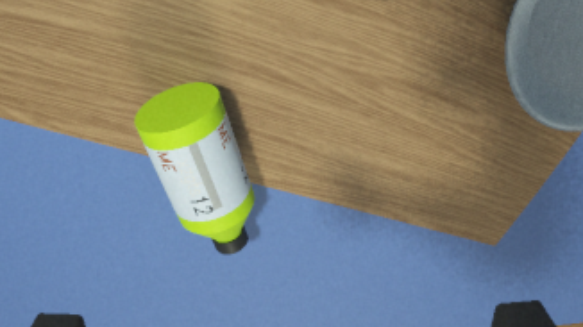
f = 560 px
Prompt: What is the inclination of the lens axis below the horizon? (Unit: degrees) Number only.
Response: 53

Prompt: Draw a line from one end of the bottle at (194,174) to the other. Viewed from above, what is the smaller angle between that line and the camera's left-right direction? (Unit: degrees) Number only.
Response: 77

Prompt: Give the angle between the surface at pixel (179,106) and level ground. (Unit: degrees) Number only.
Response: 90

